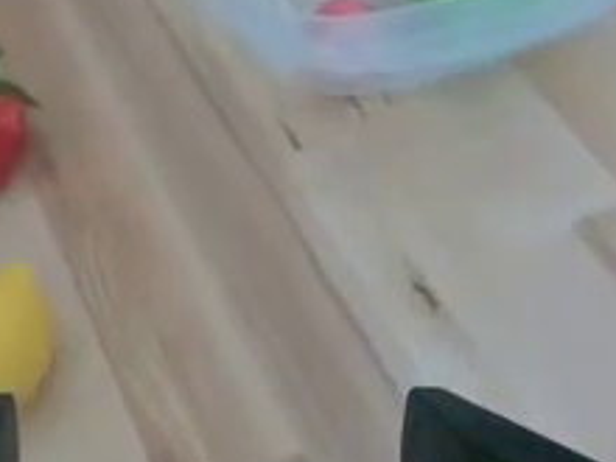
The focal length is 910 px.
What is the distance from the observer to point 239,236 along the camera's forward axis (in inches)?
12.58

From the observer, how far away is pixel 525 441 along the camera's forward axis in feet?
0.308

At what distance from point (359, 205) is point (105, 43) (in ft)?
0.423

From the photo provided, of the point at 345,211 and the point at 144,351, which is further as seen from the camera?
the point at 345,211

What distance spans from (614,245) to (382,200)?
0.073 meters

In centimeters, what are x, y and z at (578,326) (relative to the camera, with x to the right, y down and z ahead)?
(8.0, 2.9, 29.7)

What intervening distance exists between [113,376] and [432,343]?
10.2cm

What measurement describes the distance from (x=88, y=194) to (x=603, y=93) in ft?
0.601

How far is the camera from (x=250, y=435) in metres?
0.283

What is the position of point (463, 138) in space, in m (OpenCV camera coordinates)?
(0.052, -0.032, 0.335)

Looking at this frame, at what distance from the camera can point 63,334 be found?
0.993 ft

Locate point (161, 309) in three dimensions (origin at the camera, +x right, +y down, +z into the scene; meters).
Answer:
(-0.050, 0.027, 0.306)

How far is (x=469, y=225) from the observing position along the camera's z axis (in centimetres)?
31.7

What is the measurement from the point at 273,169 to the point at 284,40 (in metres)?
0.048

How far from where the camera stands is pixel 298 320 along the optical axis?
11.90 inches

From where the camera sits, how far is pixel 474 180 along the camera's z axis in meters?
0.325

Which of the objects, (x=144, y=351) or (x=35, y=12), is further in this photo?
(x=35, y=12)

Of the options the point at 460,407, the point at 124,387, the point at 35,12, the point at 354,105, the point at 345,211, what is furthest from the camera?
the point at 35,12

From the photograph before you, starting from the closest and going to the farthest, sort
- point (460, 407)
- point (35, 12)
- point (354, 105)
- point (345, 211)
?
point (460, 407), point (345, 211), point (354, 105), point (35, 12)

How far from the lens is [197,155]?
337mm

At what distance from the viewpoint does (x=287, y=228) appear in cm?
32.0

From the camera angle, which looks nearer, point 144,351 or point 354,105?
point 144,351
